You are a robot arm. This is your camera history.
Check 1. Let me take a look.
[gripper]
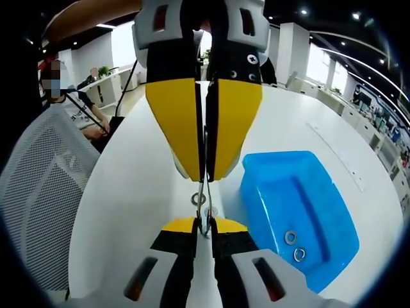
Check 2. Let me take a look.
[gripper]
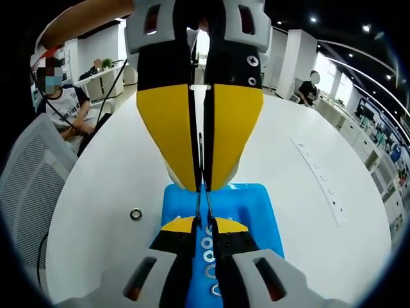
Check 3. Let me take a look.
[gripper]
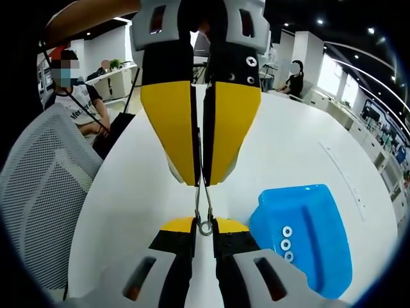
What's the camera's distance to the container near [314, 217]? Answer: About 142 mm.
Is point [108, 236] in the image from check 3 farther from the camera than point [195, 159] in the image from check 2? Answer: Yes.
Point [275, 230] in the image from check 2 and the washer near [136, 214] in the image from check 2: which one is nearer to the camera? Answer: Point [275, 230] in the image from check 2.
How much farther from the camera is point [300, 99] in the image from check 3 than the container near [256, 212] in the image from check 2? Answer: 1467 mm.
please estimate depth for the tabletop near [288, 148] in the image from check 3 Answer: About 282 mm.
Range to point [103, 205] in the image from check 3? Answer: About 148 mm.
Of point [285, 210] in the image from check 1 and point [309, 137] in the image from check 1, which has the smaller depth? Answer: Point [285, 210] in the image from check 1.
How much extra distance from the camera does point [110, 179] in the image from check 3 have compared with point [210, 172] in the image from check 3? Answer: About 119 mm.
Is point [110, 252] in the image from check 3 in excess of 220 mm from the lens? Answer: No.
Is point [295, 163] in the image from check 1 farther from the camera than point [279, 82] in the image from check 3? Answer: No.
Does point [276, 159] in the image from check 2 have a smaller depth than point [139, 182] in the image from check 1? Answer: No.
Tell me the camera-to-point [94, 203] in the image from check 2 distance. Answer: About 157 mm.
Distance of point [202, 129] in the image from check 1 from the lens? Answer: About 61 mm.
